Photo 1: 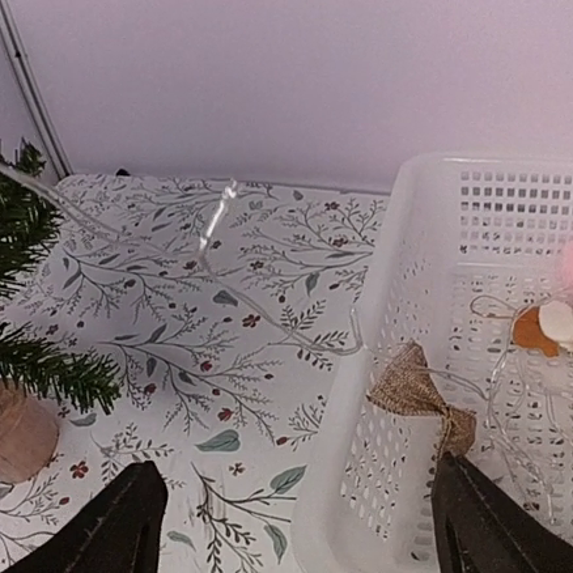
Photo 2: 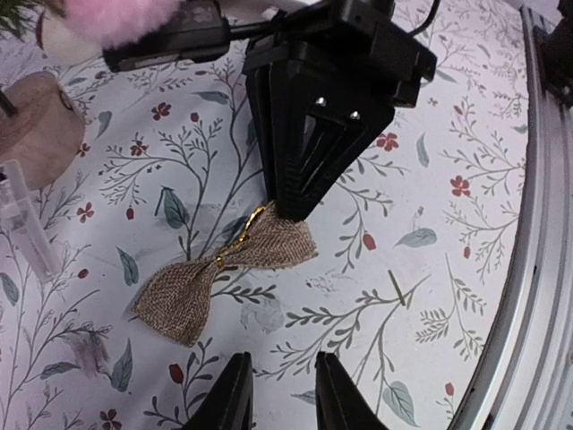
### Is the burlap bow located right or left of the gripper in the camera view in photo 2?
Left

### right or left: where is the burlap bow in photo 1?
Right

